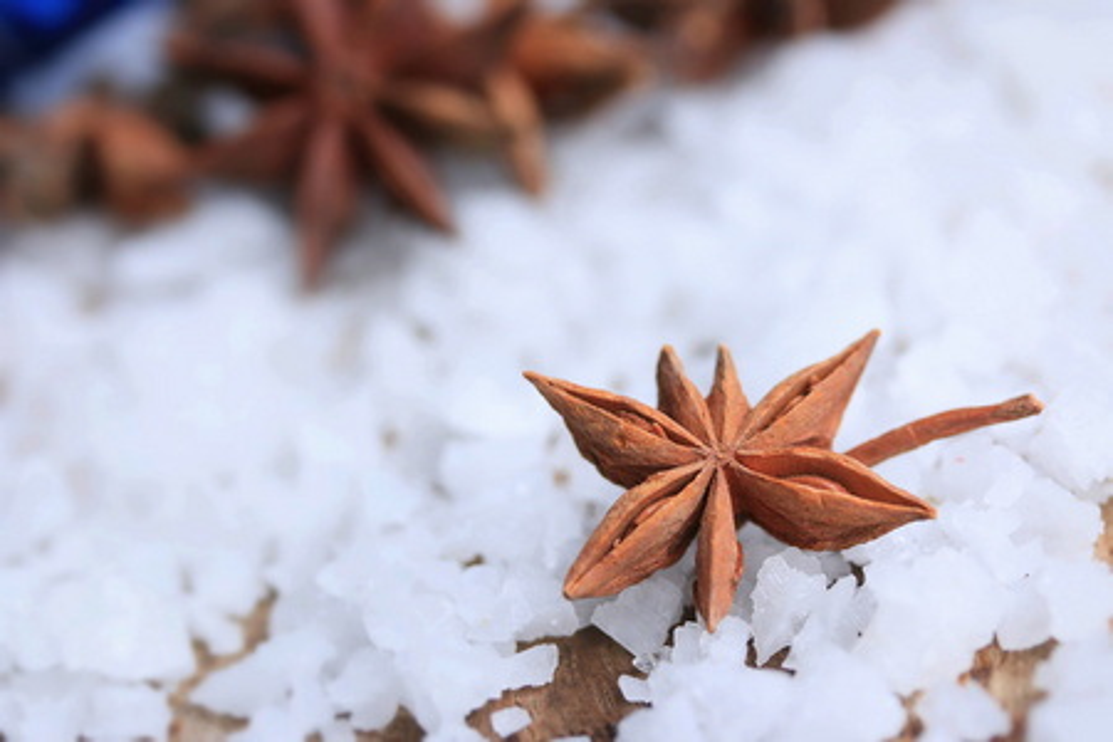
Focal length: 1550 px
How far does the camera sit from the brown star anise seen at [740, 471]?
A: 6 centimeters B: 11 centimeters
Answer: B
